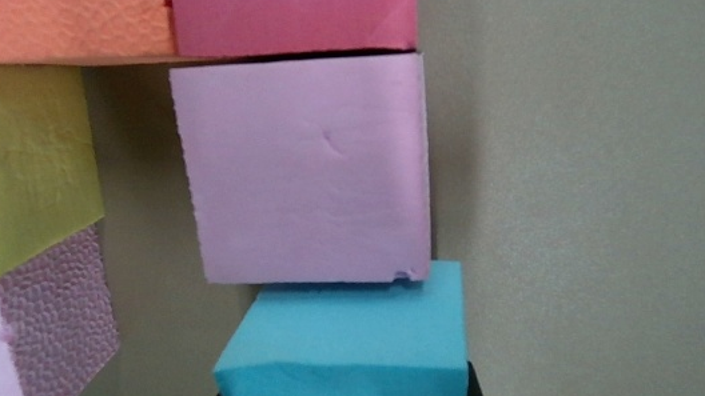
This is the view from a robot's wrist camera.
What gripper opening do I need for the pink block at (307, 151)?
Around 6.2 cm across.
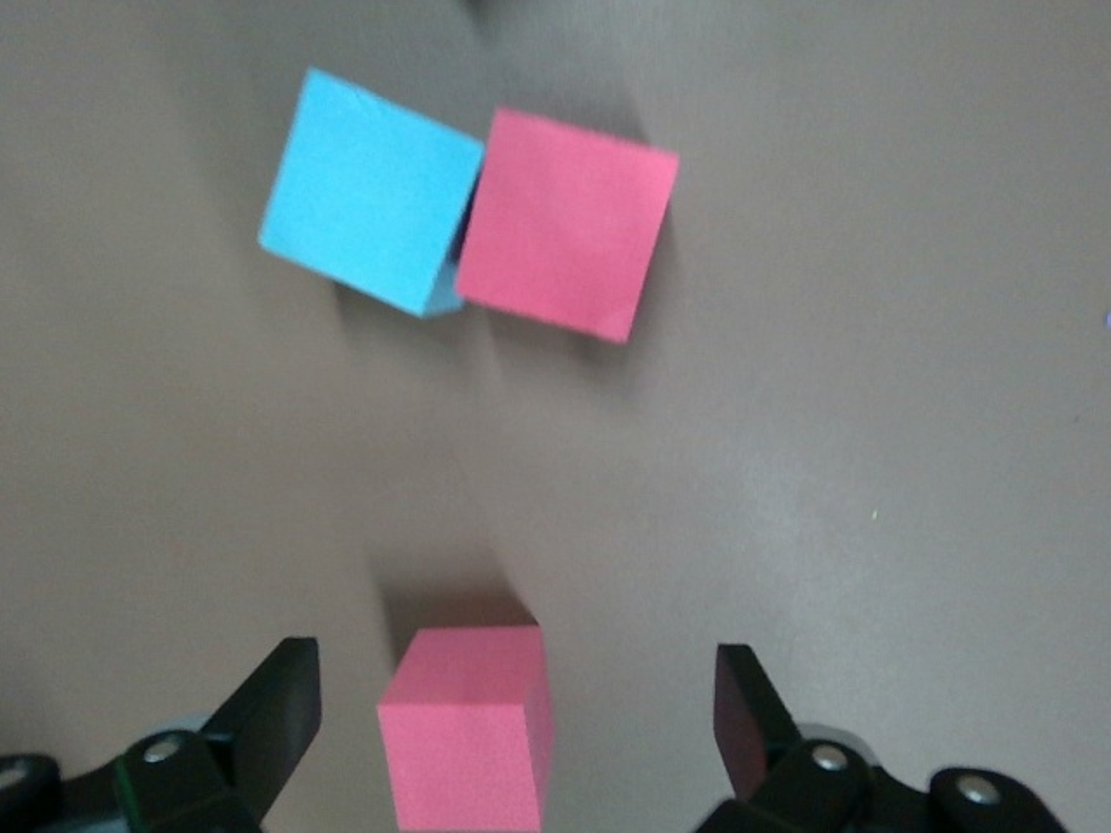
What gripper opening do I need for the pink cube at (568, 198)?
Around 5.8 cm across.
